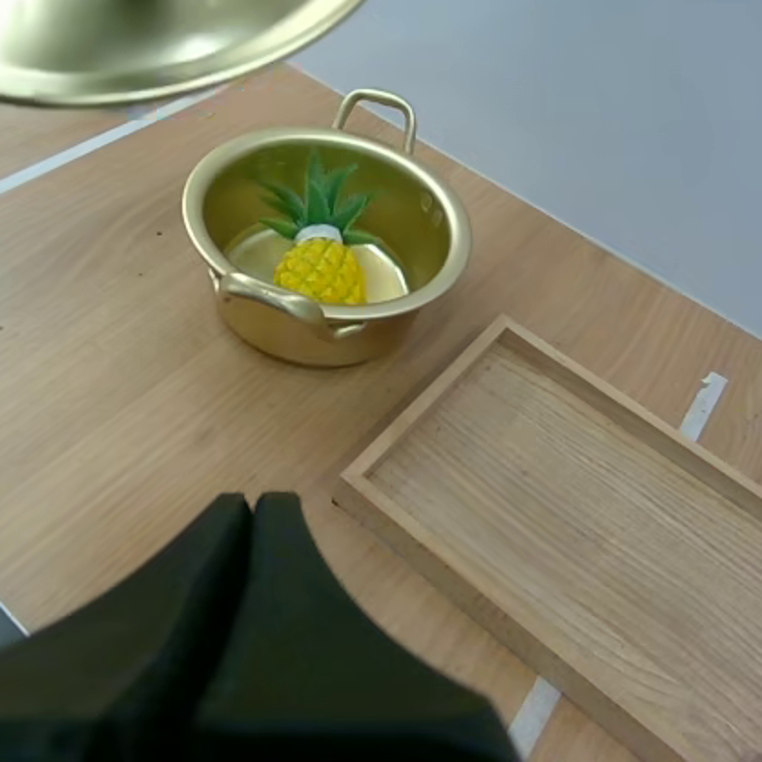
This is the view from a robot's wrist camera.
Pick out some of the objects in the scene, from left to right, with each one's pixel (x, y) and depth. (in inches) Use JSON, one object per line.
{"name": "yellow toy pineapple", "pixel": [321, 265], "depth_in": 15.6}
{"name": "gold metal pot", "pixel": [423, 226], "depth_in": 17.4}

